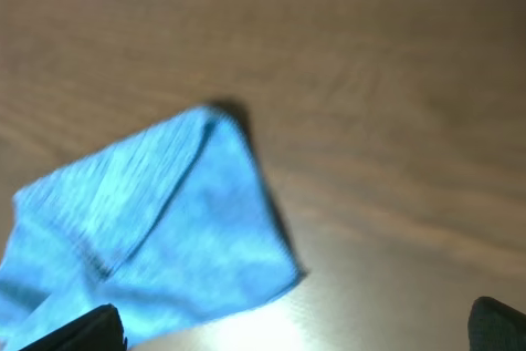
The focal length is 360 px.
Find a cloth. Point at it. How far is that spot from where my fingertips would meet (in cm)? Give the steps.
Where the fingertips would meet: at (286, 329), depth ≈ 9.5 cm
Cloth: at (147, 236), depth ≈ 27.0 cm
Forward = object depth - fingertip depth = 27.0 - 9.5 = 17.5 cm
Right of the fingertips ≈ -10.5 cm
Down from the fingertips ≈ -0.6 cm
Distance = √(forward² + right² + down²) = √(17.5² + (-10.5)² + (-0.6)²) = 20.4 cm
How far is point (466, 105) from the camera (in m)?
0.206
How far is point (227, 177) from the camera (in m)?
0.254
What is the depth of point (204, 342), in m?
0.274
